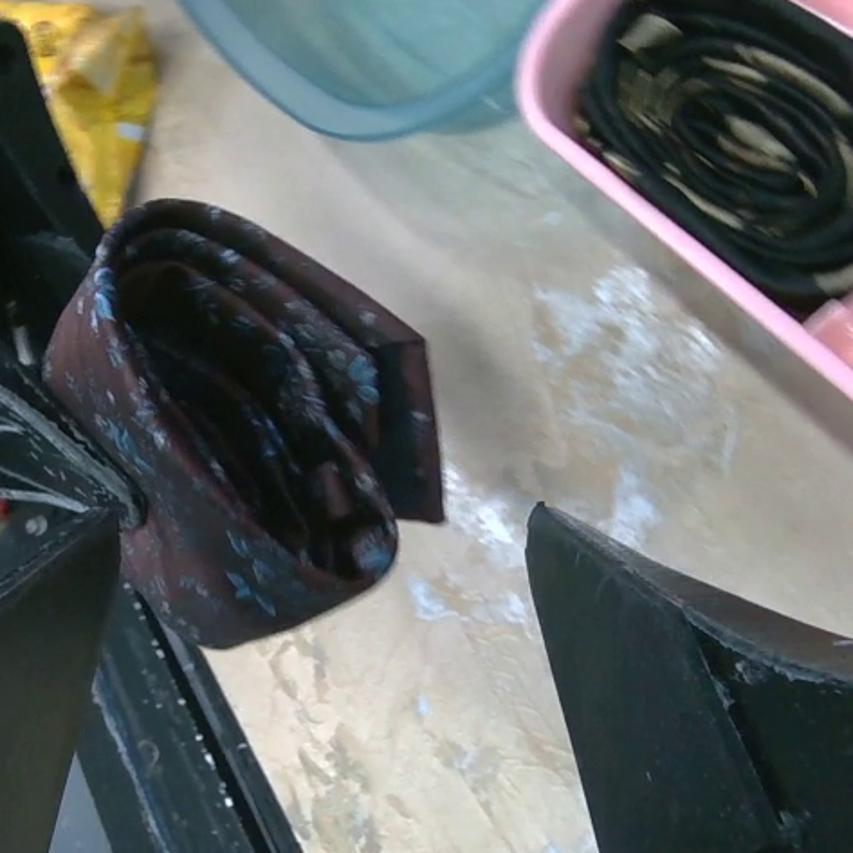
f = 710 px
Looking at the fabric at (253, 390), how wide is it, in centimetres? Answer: Around 7.8 centimetres across.
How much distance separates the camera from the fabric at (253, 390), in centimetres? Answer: 17.7 centimetres from the camera.
